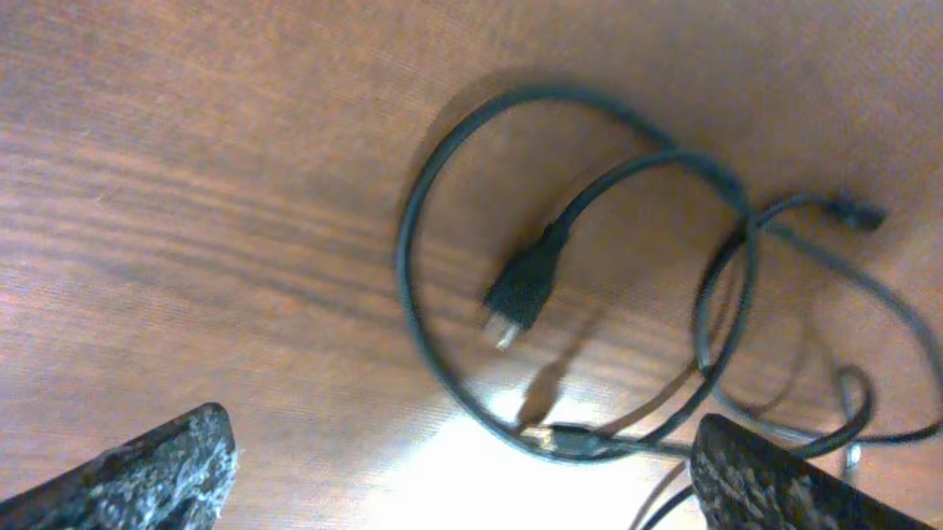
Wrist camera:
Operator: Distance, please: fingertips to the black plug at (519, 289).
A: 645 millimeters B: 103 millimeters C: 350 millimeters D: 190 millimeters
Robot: B
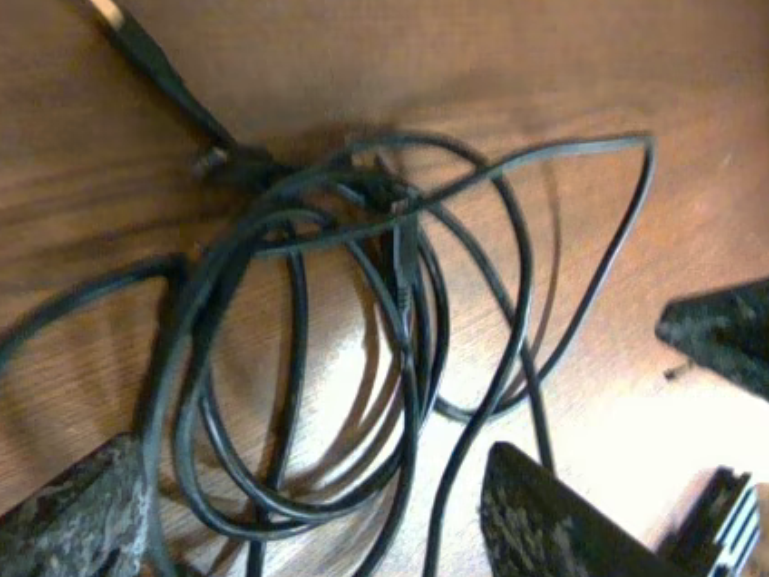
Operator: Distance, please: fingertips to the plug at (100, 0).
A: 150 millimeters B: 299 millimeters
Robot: A
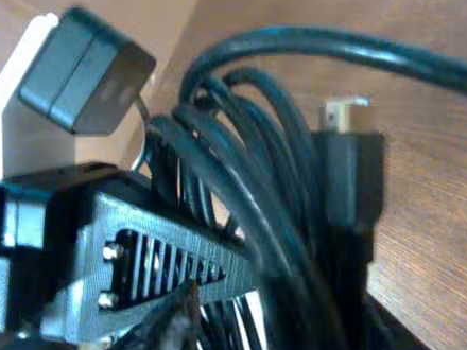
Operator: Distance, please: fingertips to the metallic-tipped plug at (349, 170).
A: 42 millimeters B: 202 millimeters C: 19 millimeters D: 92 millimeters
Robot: A
